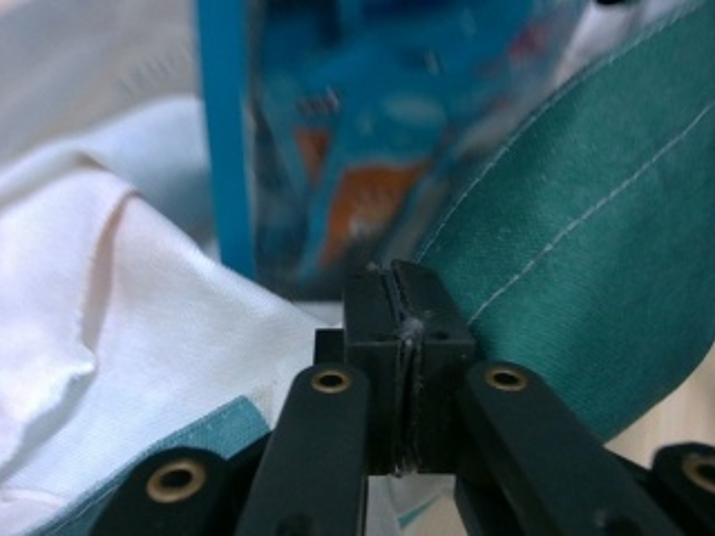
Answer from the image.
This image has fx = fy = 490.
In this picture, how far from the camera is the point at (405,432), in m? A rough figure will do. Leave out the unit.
0.08
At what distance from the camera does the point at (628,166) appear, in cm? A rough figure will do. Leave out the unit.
11
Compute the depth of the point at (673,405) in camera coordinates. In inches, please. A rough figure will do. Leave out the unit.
8
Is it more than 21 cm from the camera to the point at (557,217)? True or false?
False.
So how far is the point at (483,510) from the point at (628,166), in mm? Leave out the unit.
87
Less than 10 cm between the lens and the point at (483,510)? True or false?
True.
